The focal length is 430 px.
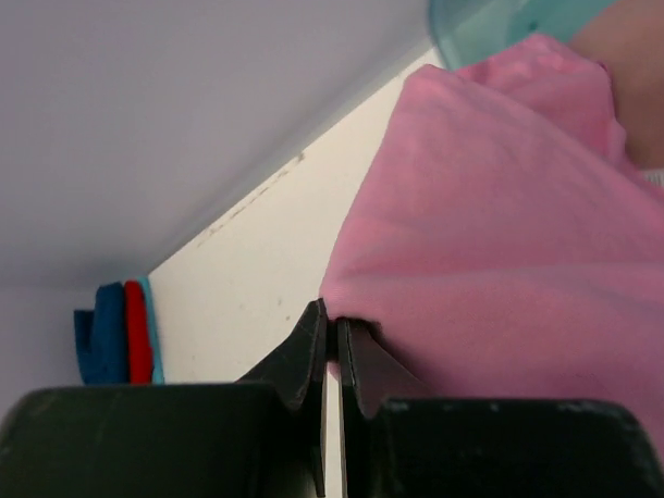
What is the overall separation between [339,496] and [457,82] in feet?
1.475

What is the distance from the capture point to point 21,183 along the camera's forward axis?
21.93 inches

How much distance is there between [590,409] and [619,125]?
335 millimetres

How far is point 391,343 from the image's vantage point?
0.437ft

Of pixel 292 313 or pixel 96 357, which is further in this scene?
pixel 96 357

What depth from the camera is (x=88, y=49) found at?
40.2 cm

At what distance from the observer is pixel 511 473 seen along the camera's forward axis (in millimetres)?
29

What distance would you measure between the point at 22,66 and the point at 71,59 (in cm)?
4.5

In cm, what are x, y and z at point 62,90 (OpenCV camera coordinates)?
(-27.4, -16.1, 43.7)

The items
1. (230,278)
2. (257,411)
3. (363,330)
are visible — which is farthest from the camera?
(230,278)

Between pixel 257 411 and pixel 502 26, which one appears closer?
pixel 257 411

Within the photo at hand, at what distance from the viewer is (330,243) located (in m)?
0.529

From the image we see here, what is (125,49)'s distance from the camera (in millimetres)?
410

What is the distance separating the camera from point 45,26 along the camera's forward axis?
373 mm

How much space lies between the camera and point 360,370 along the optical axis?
8.5 centimetres

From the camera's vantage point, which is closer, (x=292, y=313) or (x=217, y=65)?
(x=217, y=65)

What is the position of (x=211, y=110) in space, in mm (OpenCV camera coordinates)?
(-142, -163, 508)

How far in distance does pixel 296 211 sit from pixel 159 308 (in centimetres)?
41.4

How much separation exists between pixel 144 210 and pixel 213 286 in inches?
6.39

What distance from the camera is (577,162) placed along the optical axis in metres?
0.254

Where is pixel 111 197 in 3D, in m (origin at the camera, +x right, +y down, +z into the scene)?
(-0.323, -0.076, 0.629)

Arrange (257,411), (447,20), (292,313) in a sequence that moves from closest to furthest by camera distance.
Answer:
1. (257,411)
2. (447,20)
3. (292,313)

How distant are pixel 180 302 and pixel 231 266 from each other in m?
0.170
